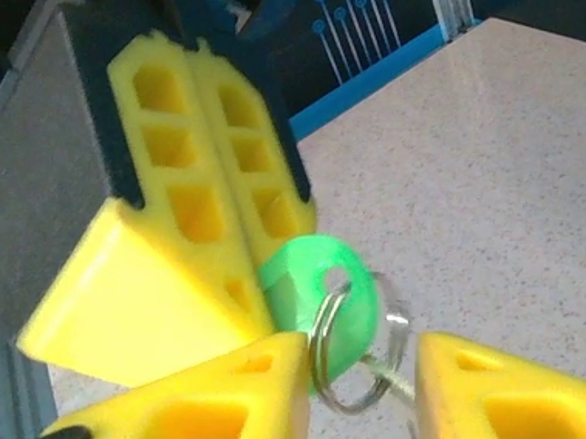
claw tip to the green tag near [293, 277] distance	1.7 centimetres
